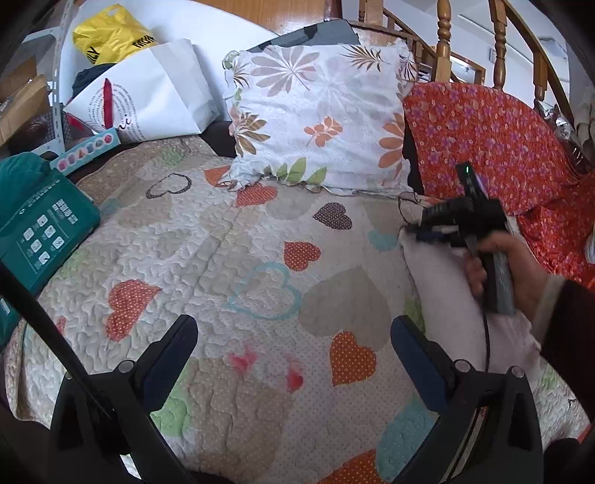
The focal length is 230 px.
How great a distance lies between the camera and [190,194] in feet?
1.418

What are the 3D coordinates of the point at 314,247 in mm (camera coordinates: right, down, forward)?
(30, -4, 356)

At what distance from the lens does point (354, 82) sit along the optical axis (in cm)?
39.3

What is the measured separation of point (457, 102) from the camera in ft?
1.270

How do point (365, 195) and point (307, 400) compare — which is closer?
point (307, 400)

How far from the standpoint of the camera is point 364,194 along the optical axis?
48.1cm

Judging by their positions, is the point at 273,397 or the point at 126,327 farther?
the point at 126,327

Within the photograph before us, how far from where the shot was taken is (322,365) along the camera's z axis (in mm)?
211

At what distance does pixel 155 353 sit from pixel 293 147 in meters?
0.471

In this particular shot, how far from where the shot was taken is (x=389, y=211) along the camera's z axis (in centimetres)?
44.5

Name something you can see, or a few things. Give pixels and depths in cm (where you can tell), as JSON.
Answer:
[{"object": "orange floral cover", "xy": [483, 142]}, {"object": "heart-patterned quilt", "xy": [231, 261], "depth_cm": 31.8}, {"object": "leaf-print pillow", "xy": [316, 119], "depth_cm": 44.1}]

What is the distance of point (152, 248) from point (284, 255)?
0.210 meters

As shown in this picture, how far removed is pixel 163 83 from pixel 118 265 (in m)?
0.509

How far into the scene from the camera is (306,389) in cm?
18.9

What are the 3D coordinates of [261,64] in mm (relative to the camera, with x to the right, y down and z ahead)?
(-83, -459, 427)

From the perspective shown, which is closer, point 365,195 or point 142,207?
point 142,207

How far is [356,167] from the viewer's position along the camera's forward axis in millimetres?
460

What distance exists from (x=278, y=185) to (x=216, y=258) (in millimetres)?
236
